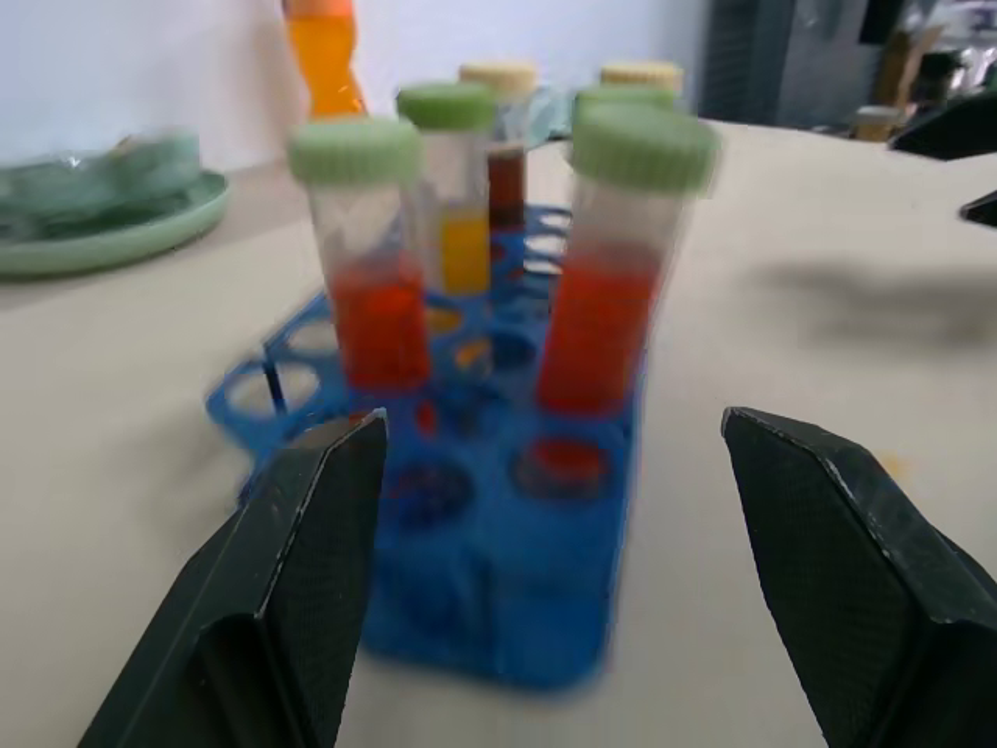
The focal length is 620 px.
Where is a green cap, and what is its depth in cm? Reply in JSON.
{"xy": [365, 151], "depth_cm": 15.1}
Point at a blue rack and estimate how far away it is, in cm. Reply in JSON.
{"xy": [496, 553], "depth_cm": 13.1}
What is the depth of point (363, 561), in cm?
8.7
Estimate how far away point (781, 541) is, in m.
0.08
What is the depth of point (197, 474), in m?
0.21
